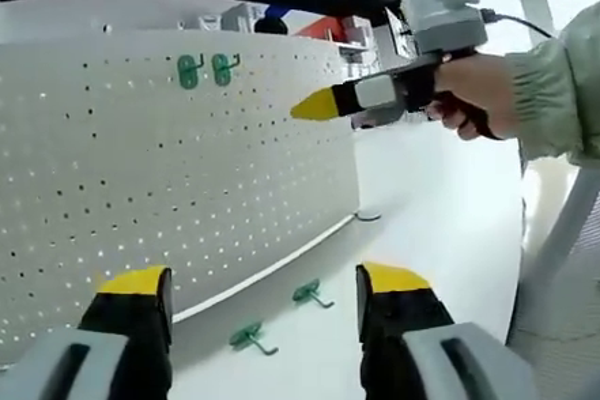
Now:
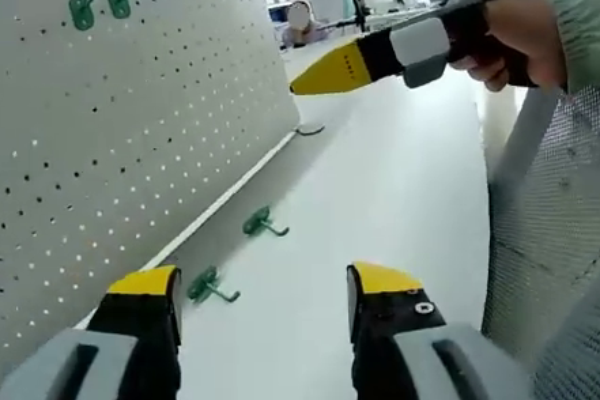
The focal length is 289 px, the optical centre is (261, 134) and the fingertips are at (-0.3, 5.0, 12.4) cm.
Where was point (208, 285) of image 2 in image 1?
[250, 336]
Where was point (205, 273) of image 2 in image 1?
[249, 327]
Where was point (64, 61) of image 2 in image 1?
[159, 112]
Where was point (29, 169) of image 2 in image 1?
[85, 181]
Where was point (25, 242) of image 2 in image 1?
[61, 243]
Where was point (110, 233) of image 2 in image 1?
[146, 261]
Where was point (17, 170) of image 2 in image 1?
[73, 178]
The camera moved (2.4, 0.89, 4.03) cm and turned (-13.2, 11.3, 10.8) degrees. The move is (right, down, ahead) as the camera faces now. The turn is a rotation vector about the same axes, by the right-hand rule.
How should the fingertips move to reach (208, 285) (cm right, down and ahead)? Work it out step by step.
Same point in image 1: (250, 336)
Lens distortion: too large to triangulate
Depth ≈ 26.3 cm
Right of the camera ≈ -5.4 cm
Down from the camera ≈ 15.4 cm
From the fingertips = (right, down, depth) − fingertips = (-5.4, 15.4, 26.3) − (-0.3, 5.0, 12.4) = (-5.1, 10.4, 13.9) cm
Would closing now pinch that exact spot? no
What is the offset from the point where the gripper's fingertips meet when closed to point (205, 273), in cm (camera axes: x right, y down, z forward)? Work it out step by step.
Same point in image 1: (249, 327)
Lens distortion: too large to triangulate
Depth ≈ 27.1 cm
Right of the camera ≈ -5.9 cm
Down from the camera ≈ 14.4 cm
From the fingertips = (right, down, depth) − fingertips = (-5.9, 14.4, 27.1) − (-0.3, 5.0, 12.4) = (-5.6, 9.4, 14.7) cm
Would closing now pinch that exact spot? no
